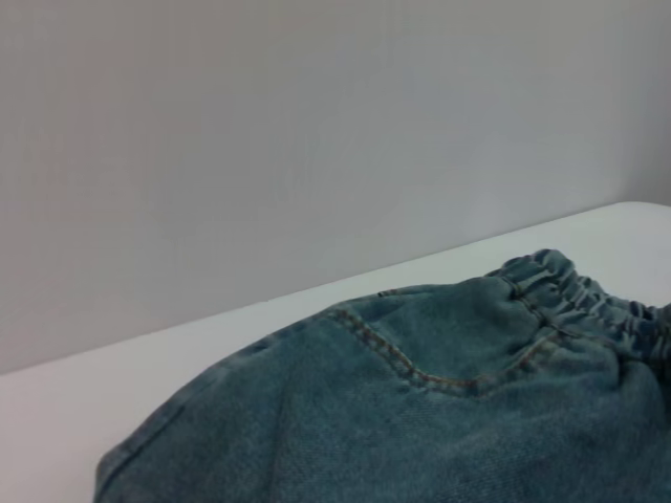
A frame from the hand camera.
Depth of pixel (x=382, y=165) minus depth of pixel (x=158, y=192)?
=> 9.9 centimeters
Camera-to-pixel (x=243, y=92) range?
=> 37.9 centimeters
Depth estimate for pixel (x=216, y=106), please.
=> 37.0 centimeters
